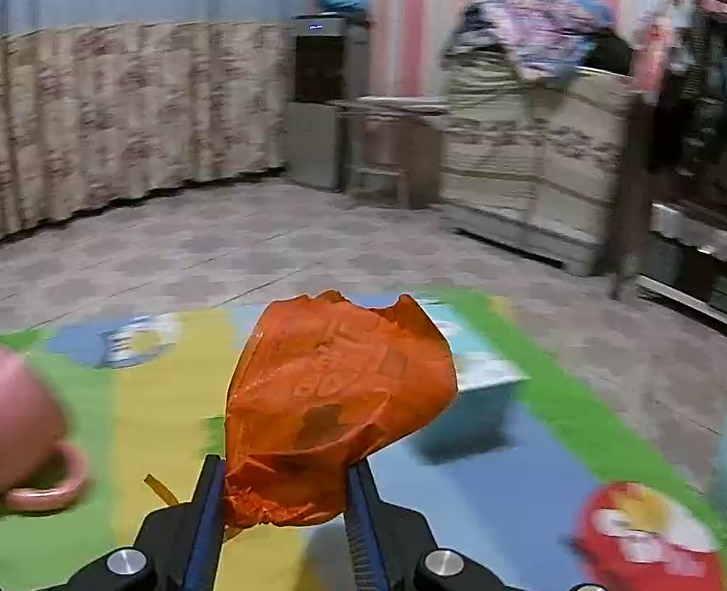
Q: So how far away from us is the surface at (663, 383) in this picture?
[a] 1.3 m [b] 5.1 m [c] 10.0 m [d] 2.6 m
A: a
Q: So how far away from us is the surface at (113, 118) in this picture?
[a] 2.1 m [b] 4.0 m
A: a
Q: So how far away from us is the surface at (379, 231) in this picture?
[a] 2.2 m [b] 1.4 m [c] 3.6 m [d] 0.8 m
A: a
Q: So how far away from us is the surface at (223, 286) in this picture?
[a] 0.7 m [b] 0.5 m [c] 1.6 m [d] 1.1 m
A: c
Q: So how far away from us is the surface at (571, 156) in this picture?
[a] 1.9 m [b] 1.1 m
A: a
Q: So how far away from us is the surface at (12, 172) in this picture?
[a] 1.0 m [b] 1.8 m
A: b
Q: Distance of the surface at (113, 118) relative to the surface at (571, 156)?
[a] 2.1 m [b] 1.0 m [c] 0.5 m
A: a
